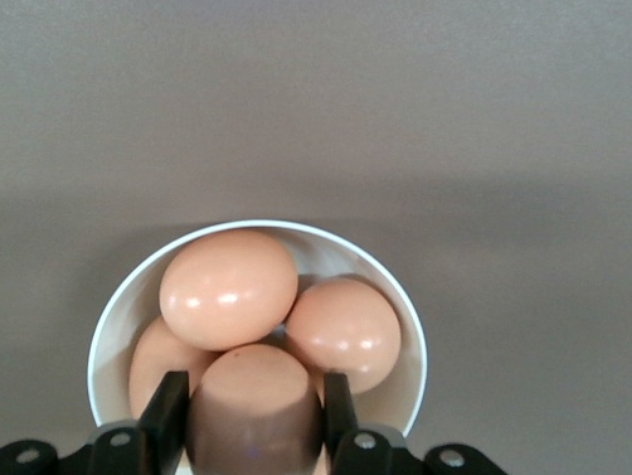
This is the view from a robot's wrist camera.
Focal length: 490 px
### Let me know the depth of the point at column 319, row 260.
19.2 cm

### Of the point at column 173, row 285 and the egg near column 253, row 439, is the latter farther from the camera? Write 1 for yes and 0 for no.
0

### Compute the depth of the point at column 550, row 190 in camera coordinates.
21.3 cm

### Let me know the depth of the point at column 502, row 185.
20.9 cm

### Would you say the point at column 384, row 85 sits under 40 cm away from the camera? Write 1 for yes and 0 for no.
1

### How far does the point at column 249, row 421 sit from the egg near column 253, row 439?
0.5 cm

